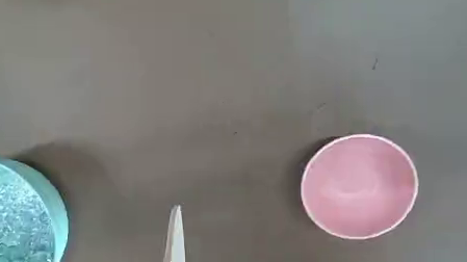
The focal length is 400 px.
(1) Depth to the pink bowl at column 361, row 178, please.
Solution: Roughly 47.1 centimetres.
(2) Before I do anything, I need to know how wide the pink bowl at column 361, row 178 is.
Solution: I'd put it at 11.9 centimetres.
